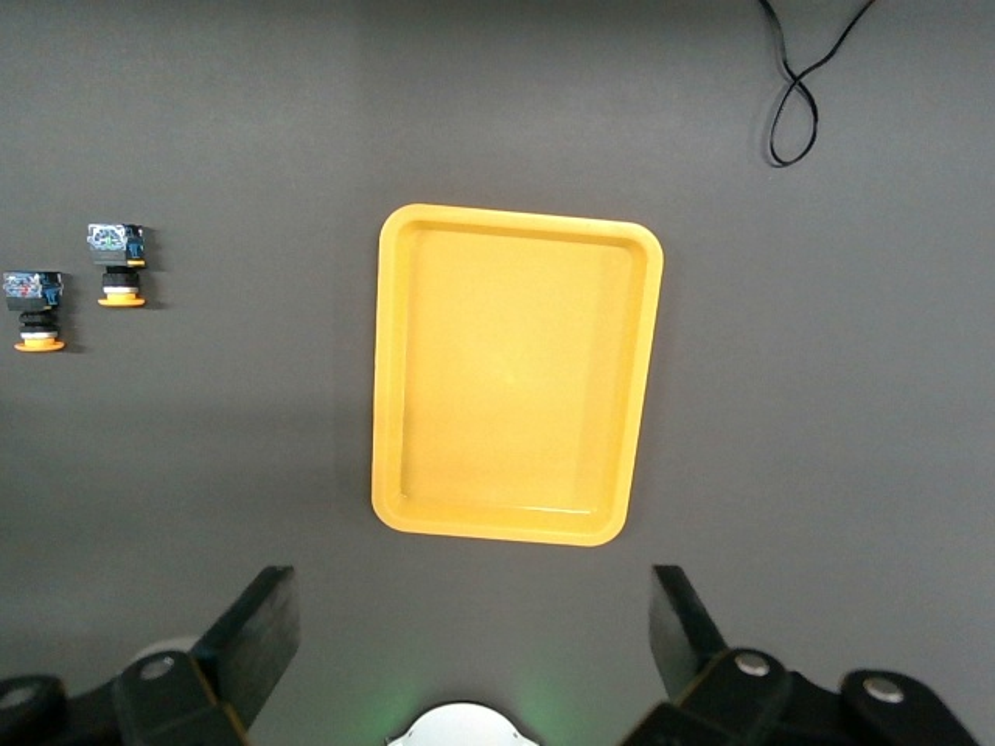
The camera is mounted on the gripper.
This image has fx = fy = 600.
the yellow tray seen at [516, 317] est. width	26 centimeters
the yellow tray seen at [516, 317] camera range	61 centimeters
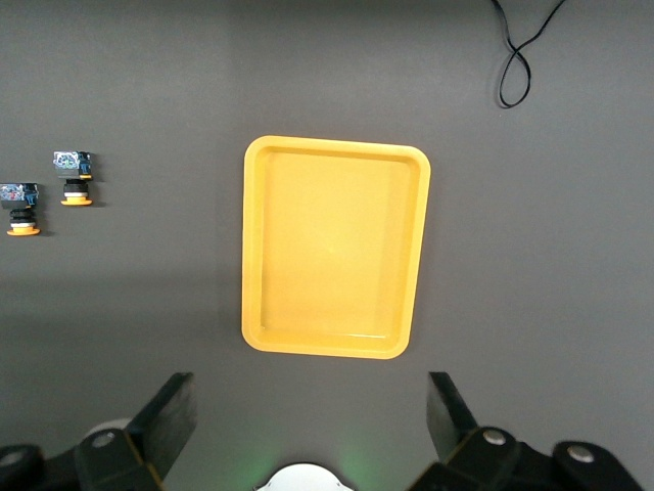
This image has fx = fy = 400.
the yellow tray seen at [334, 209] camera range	61 centimeters
